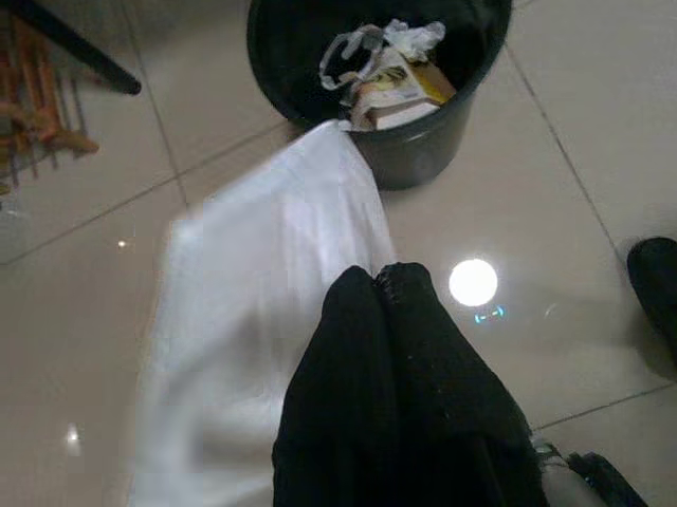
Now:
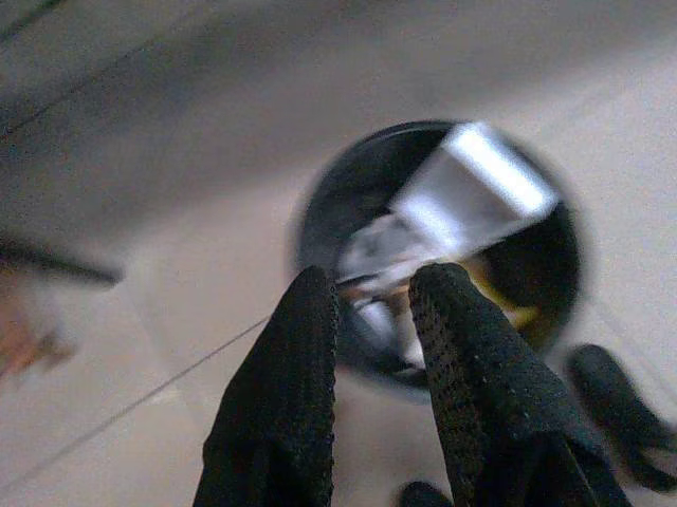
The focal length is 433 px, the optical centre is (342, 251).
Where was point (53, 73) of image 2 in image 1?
out of view
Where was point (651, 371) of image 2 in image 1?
[601, 224]
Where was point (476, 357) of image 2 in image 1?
on the gripper
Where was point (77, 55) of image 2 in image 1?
out of view
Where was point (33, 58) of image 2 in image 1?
out of view
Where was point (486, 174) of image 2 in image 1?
out of view
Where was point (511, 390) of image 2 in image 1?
on the gripper
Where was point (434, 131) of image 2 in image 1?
out of view
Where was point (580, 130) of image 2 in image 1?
out of view
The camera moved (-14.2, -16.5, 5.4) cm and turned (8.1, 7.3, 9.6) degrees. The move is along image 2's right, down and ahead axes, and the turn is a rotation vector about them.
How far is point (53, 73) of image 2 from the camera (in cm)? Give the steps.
Same point in image 1: out of view, so can't triangulate
Depth by eye ≈ 84.3 cm
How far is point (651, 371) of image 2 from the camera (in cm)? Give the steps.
Same point in image 1: (601, 224)
Lens distortion: small
Without the rotation = (601, 224) rotated by (-8.1, -7.3, -9.6) degrees = (528, 249)
Shift in x = 528 - 651 = -123 px
Pixels from centre = 528 - 342 = 186 px
Depth = (focal length · move right - pixels from centre · move ahead) / shift = (433 · (-14.2) - 186 · 5.4) / (-123) = (-6148.6 - 1004.4) / (-123) = -7153 / (-123) = 58.2 cm
